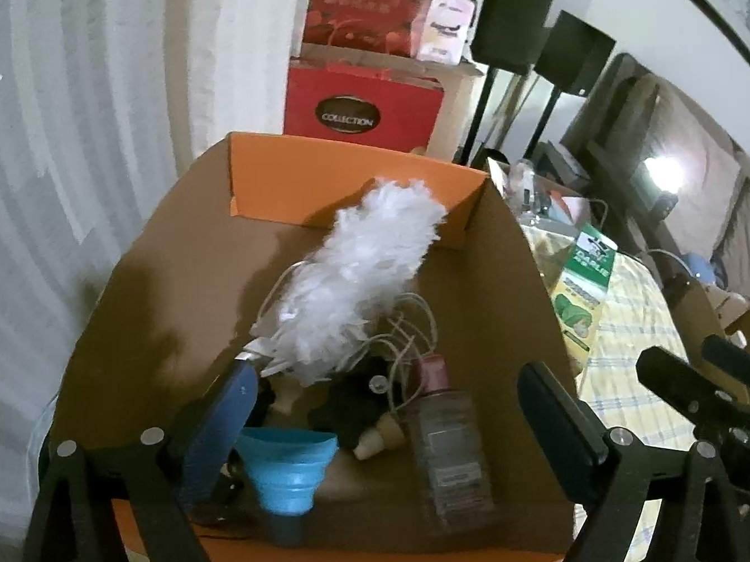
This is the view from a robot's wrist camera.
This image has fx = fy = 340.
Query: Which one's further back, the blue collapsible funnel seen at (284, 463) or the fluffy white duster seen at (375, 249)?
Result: The fluffy white duster.
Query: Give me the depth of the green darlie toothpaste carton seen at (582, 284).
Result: Approximately 0.301 m.
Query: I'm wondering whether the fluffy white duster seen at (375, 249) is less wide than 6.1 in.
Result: Yes.
